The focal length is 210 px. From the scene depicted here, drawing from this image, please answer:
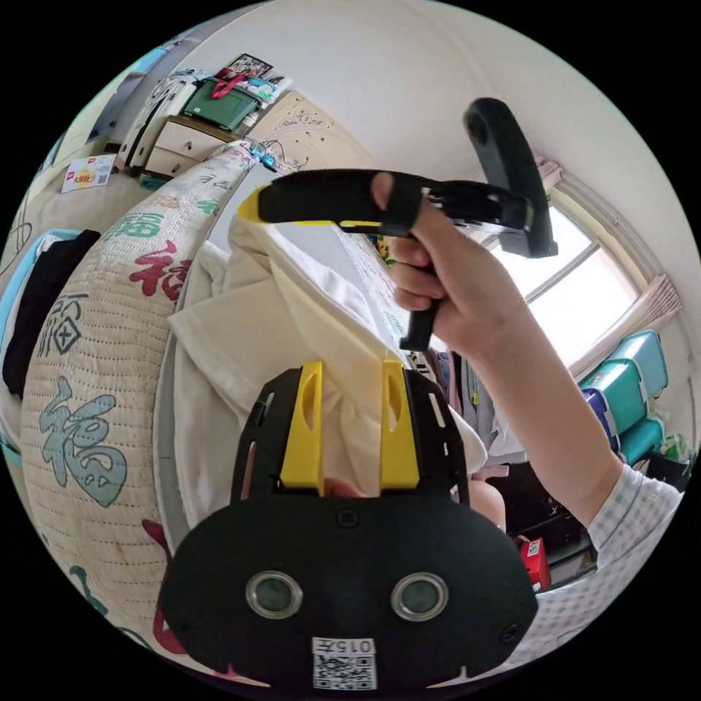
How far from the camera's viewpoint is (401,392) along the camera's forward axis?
0.10 meters

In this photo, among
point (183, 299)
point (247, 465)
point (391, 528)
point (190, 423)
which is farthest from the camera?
point (183, 299)

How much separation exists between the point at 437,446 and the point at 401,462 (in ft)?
0.05

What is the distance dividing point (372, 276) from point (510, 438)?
75.6cm

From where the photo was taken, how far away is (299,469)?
6.4 cm

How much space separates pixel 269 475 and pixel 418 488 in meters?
0.05

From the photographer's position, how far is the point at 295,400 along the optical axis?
90 mm

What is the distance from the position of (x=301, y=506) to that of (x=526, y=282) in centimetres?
234.0

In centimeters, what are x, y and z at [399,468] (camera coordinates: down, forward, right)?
(3.9, 6.4, 1.6)

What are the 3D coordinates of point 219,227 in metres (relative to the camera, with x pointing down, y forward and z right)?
(-0.214, 0.257, -0.222)

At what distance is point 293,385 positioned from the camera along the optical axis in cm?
9.8

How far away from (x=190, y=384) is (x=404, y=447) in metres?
0.15

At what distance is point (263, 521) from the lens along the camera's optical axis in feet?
0.14

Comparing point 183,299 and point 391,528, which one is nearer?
point 391,528

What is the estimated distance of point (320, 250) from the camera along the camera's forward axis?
532 millimetres

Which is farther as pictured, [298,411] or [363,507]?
[298,411]

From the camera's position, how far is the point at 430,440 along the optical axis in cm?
7.3

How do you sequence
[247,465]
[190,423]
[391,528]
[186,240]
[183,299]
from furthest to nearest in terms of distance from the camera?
[186,240] → [183,299] → [190,423] → [247,465] → [391,528]

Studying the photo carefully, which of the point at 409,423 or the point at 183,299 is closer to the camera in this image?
the point at 409,423

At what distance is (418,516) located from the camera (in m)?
0.04

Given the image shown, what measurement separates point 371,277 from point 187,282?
71.2 cm

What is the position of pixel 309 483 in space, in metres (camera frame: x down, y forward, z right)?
(0.043, 0.060, -0.014)

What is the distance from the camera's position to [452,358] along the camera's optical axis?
22.41 inches
